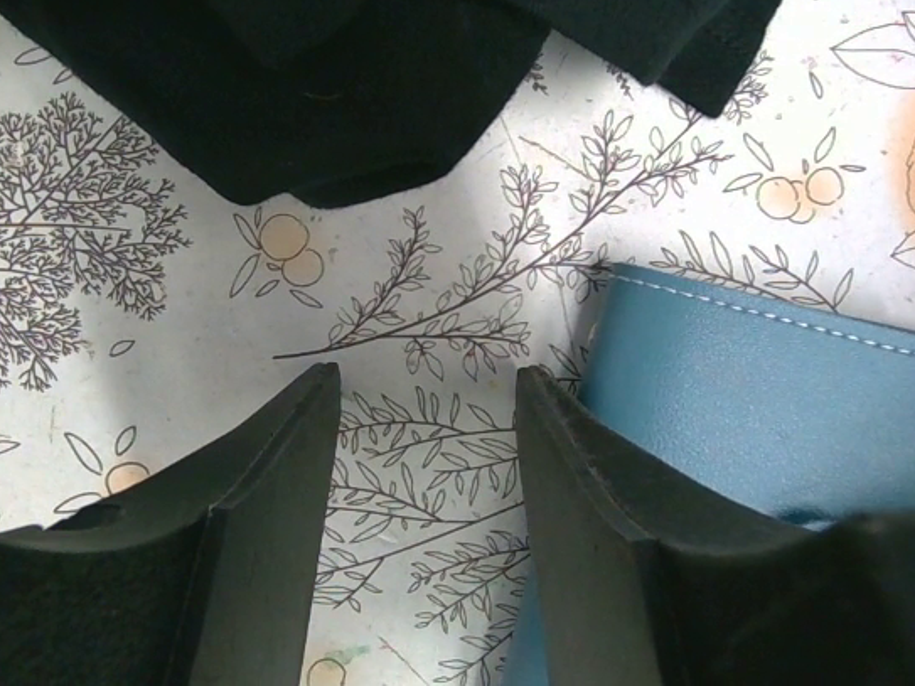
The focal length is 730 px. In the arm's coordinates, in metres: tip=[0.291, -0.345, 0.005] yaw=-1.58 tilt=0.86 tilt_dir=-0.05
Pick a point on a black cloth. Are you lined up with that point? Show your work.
Black cloth: pixel (304, 19)
Going straight down, the gripper lands at: (428, 377)
Error right in the picture ≈ -0.017 m
Error up in the picture ≈ 0.050 m
Picture right, in the arm's axes = (cos(yaw), sin(yaw)) = (cos(-1.58), sin(-1.58)) = (-0.009, -1.000)
Picture up, in the arm's axes = (-sin(yaw), cos(yaw)) = (1.000, -0.009)
Move = error right · picture right + error up · picture up = -0.017 · (-0.009, -1.000) + 0.050 · (1.000, -0.009) = (0.050, 0.017) m
New position = tip + move = (0.291, -0.345) + (0.050, 0.017) = (0.341, -0.328) m
Length of the move = √(0.050² + 0.017²) = 0.053 m
Lined up (within 0.02 m)? 0.053 ≥ 0.02, so no
